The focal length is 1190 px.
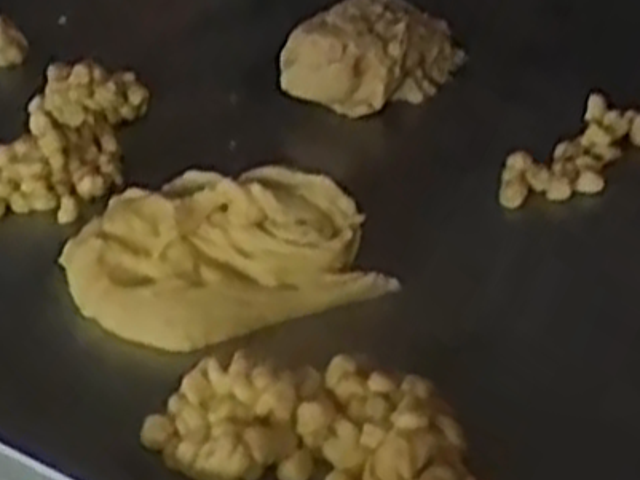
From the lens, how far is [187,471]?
0.688m

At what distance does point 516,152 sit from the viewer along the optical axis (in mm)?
977

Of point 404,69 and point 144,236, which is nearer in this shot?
point 144,236

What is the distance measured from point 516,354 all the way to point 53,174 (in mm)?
412

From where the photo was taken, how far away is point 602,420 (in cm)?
73.9

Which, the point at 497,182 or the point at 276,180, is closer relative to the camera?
the point at 276,180

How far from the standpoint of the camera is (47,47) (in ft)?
4.600

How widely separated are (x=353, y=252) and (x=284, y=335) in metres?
0.087

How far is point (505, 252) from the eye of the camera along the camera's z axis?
3.005 feet

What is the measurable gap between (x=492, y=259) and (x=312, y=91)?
29.8 centimetres

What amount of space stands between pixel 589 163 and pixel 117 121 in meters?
0.436

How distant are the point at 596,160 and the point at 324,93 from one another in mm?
281

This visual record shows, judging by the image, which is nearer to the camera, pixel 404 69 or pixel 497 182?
pixel 497 182

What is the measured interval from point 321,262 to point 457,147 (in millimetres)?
261

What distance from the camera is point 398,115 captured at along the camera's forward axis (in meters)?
1.123

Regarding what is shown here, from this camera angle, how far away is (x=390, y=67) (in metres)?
1.118

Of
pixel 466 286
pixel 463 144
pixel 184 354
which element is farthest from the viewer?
pixel 463 144

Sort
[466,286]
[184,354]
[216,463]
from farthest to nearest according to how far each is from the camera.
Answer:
[466,286]
[184,354]
[216,463]

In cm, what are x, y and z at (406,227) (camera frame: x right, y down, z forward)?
(7.6, -1.1, 104.6)

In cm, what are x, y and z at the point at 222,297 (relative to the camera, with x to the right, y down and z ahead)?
(-6.7, 4.0, 82.3)

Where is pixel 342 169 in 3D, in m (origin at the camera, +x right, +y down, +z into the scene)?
(0.021, -0.067, 1.133)

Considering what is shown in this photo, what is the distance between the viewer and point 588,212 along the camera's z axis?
3.108 ft

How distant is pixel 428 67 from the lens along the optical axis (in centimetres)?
115.7
